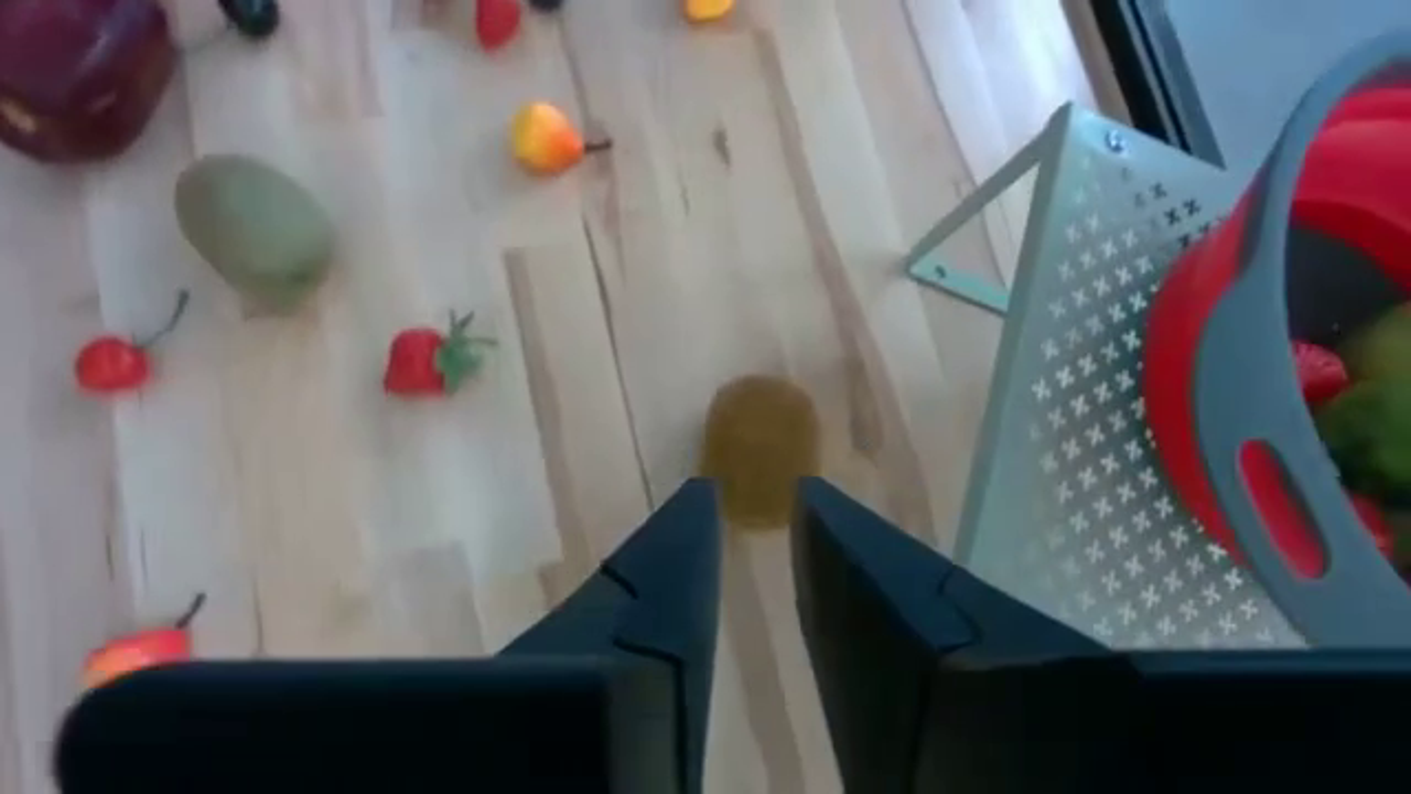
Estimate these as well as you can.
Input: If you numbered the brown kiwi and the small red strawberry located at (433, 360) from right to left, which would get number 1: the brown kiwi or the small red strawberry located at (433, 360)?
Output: The brown kiwi
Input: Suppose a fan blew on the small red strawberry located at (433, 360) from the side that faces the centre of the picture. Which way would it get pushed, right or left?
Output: Left
